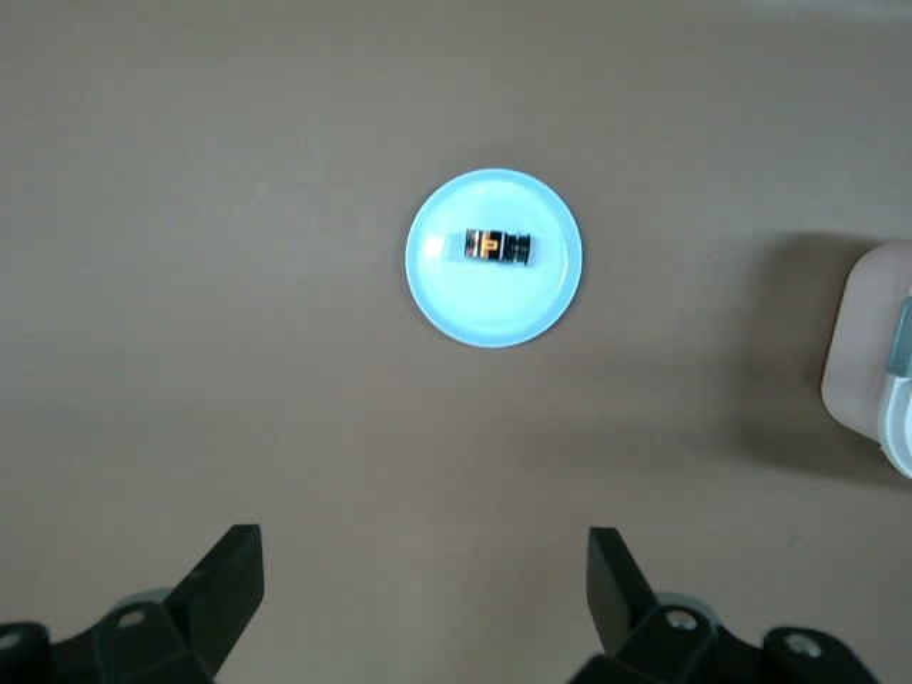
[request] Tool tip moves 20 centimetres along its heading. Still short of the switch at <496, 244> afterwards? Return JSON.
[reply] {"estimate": true}
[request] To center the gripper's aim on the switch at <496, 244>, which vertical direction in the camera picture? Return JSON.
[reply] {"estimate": "up"}
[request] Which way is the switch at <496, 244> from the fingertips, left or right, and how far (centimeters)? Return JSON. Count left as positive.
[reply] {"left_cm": -4.6}
